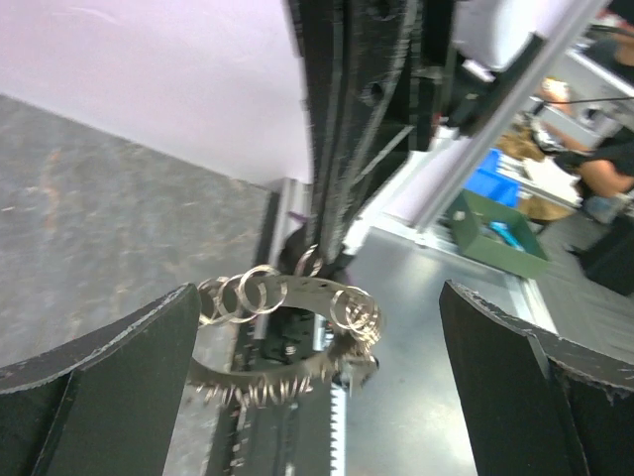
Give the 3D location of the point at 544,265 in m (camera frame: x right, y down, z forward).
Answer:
(0.485, 0.058, 0.900)

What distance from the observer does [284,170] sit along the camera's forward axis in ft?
2.765

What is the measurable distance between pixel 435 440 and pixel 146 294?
0.424 metres

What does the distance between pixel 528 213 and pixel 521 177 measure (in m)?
0.218

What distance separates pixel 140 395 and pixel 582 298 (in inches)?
118.80

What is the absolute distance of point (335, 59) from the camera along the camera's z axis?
0.580 feet

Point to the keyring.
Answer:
(294, 337)

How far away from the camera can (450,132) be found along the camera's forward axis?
0.509 metres

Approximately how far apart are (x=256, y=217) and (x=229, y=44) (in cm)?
28.4

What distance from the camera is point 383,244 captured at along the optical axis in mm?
826

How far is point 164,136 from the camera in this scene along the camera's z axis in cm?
80.3

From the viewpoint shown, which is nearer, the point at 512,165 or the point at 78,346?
the point at 78,346

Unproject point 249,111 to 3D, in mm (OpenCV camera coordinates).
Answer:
(-121, -226, 766)

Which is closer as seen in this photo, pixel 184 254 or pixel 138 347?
pixel 138 347

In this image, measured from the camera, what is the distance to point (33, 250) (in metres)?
0.527

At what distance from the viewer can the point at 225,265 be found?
63.3 cm

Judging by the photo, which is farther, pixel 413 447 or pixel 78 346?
pixel 413 447

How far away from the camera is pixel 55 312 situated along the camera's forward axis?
48.5 centimetres
